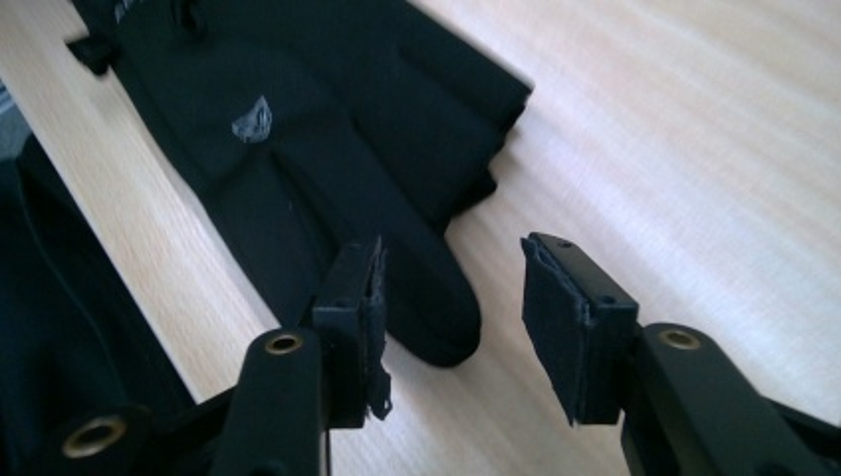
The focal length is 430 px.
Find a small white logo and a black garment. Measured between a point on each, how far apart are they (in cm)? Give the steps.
Small white logo: at (252, 125), depth ≈ 14.2 cm
Black garment: at (86, 363), depth ≈ 17.6 cm
Gap across the image ≈ 12.1 cm
Depth gap = 17.6 − 14.2 = 3.4 cm
Total distance = √(gap across the image² + depth gap²) = √(12.1² + 3.4²) = 12.6 cm
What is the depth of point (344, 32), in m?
0.151
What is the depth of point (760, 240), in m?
0.130
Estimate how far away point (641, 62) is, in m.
0.152
